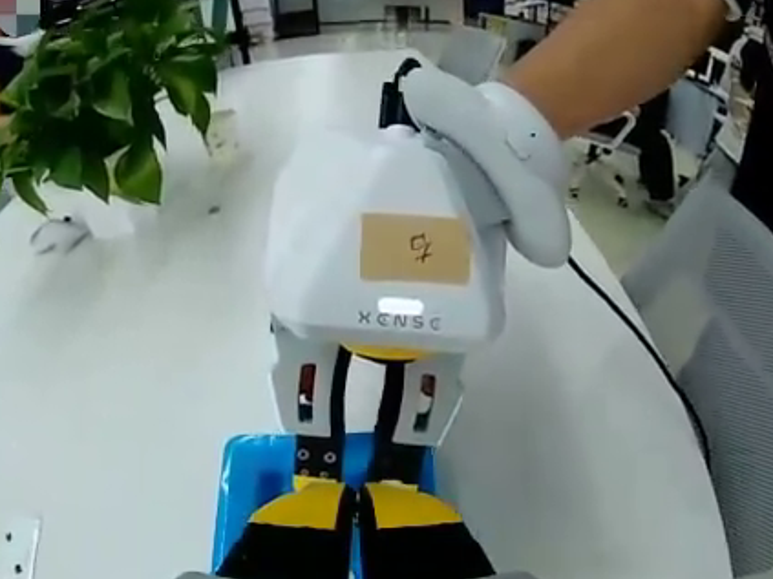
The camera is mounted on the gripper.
The estimated width of the tan sticker at pixel [404, 245] is 15 millimeters.
The z-distance from the camera to the tan sticker at pixel [404, 245] is 87 millimeters.
Judging from the image, the tan sticker at pixel [404, 245] is about 26 millimeters long.
The distance between the lens and the blue container at pixel [258, 463] is 232 millimeters.
A straight line from the tan sticker at pixel [404, 245] to the blue container at pixel [258, 463] would be 198 millimeters long.
